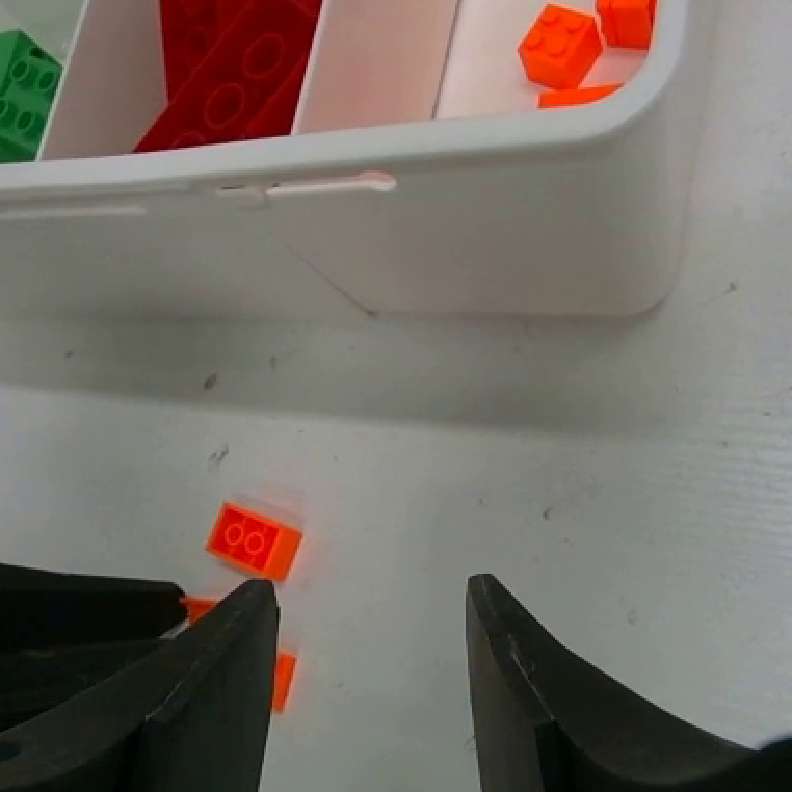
Cropping away the half of the image with the green lego at pixel x=13, y=88, which half would be kept, right or left?
(A) left
(B) right
=> (B) right
Which side of centre, right or left, is the only one the green lego at pixel x=13, y=88 is present in?
(A) right
(B) left
=> (B) left
